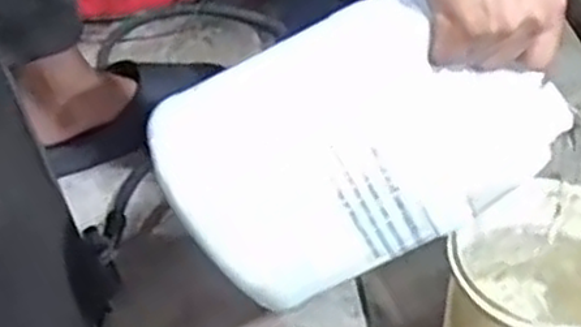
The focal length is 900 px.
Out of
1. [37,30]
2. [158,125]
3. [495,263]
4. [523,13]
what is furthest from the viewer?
[37,30]

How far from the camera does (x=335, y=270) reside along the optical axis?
2.050 feet

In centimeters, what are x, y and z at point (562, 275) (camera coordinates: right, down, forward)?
(26.0, 10.7, 85.1)

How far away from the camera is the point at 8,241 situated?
2.374 feet

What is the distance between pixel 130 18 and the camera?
1.33 metres

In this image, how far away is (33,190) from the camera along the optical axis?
2.575 ft

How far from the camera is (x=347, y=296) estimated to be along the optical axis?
0.97 metres

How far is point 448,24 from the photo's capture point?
0.54 m

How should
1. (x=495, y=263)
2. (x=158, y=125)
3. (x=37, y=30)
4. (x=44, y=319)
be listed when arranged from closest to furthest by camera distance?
(x=158, y=125), (x=44, y=319), (x=495, y=263), (x=37, y=30)

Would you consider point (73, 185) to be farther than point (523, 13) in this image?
Yes

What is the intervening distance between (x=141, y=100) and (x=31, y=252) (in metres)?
0.38

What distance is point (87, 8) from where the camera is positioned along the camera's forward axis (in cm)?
131.9

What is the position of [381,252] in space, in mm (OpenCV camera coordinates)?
(63, 62, 626)

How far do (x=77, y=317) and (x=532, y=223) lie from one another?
446mm

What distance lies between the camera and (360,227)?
23.66 inches

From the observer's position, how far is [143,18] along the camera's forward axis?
1326 mm

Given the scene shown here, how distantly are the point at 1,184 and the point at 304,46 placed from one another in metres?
0.29

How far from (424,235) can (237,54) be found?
70.6cm

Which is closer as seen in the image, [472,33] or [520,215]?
[472,33]

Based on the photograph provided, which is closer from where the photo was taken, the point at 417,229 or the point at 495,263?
the point at 417,229

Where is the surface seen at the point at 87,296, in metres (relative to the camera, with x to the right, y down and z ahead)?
(-0.201, 0.132, 0.907)

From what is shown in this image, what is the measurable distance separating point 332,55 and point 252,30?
0.73 m

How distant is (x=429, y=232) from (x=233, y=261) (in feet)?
0.45
